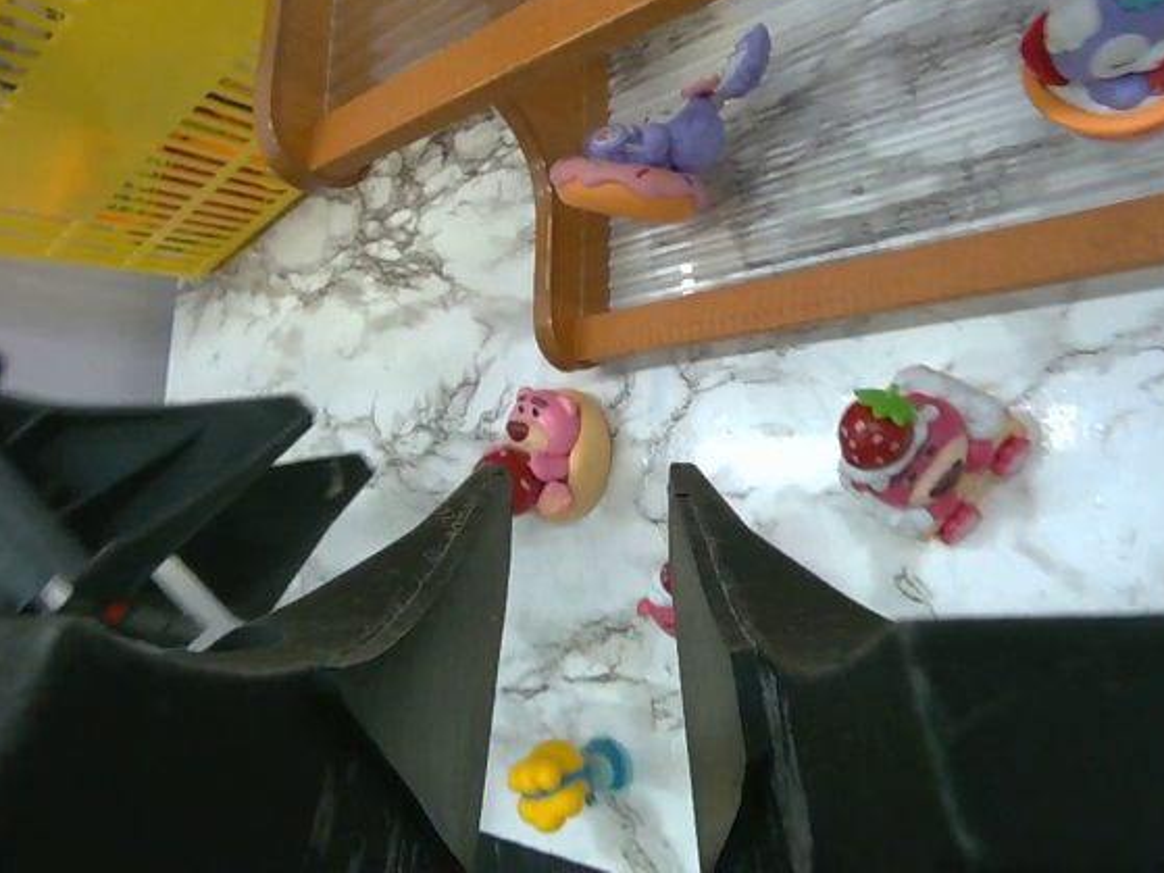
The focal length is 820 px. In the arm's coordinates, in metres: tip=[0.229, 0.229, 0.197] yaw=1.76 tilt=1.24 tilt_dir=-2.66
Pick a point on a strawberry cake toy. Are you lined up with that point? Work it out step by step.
Strawberry cake toy: at (929, 444)
Going straight down, the gripper lands at: (904, 529)
Gap right in the picture ≈ 0.017 m
Gap up in the picture ≈ 0.022 m
Picture right, in the arm's axes = (cos(yaw), sin(yaw)) = (cos(1.76), sin(1.76)) = (-0.188, 0.982)
Picture up, in the arm's axes = (-sin(yaw), cos(yaw)) = (-0.982, -0.188)
Move = gap right * picture right + gap up * picture up = 0.017 * (-0.188, 0.982) + 0.022 * (-0.982, -0.188) = (-0.025, 0.013) m
Goal = tip + move = (0.229, 0.229) + (-0.025, 0.013) = (0.204, 0.242) m
Distance to move = sqrt((-0.025)^2 + 0.013^2) = 0.028 m
Lined up (within 0.02 m)? 0.028 >= 0.02, so no
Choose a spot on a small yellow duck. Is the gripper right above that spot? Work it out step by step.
Small yellow duck: at (563, 778)
Going straight down, the gripper lands at: (904, 529)
Gap right in the picture ≈ -0.138 m
Gap up in the picture ≈ -0.088 m
Picture right, in the arm's axes = (cos(yaw), sin(yaw)) = (cos(1.76), sin(1.76)) = (-0.188, 0.982)
Picture up, in the arm's axes = (-sin(yaw), cos(yaw)) = (-0.982, -0.188)
Move = gap right * picture right + gap up * picture up = -0.138 * (-0.188, 0.982) + (-0.088) * (-0.982, -0.188) = (0.112, -0.119) m
Goal = tip + move = (0.229, 0.229) + (0.112, -0.119) = (0.341, 0.110) m
Distance to move = sqrt(0.112^2 + (-0.119)^2) = 0.163 m
Lined up (within 0.02 m)? 0.163 >= 0.02, so no
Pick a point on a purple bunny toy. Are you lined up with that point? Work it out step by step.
Purple bunny toy: at (684, 144)
Going straight down, the gripper lands at: (904, 529)
Gap right in the picture ≈ -0.059 m
Gap up in the picture ≈ 0.147 m
Picture right, in the arm's axes = (cos(yaw), sin(yaw)) = (cos(1.76), sin(1.76)) = (-0.188, 0.982)
Picture up, in the arm's axes = (-sin(yaw), cos(yaw)) = (-0.982, -0.188)
Move = gap right * picture right + gap up * picture up = -0.059 * (-0.188, 0.982) + 0.147 * (-0.982, -0.188) = (-0.133, -0.086) m
Goal = tip + move = (0.229, 0.229) + (-0.133, -0.086) = (0.096, 0.143) m
Distance to move = sqrt((-0.133)^2 + (-0.086)^2) = 0.158 m
Lined up (within 0.02 m)? 0.158 >= 0.02, so no
